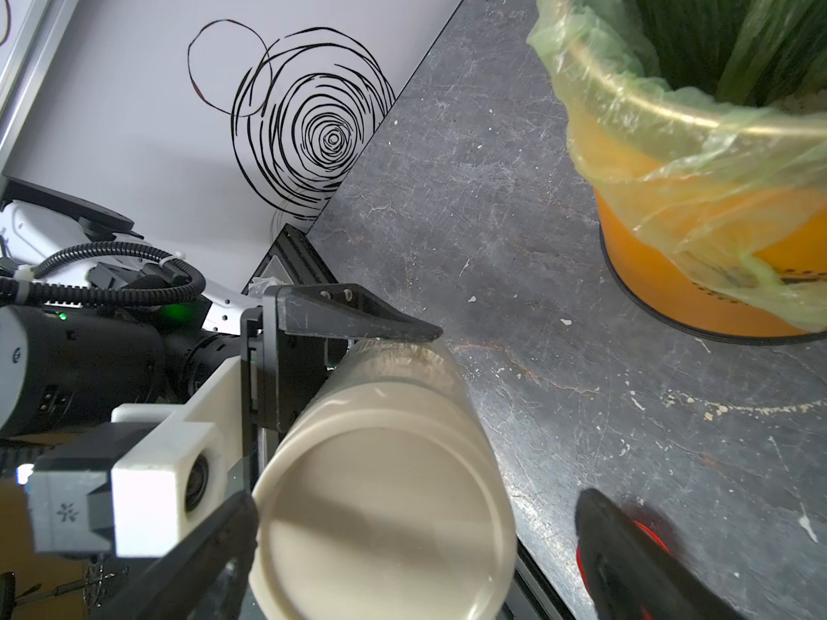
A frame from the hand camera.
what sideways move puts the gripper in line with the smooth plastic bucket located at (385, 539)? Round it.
Approximately 1 cm to the left.
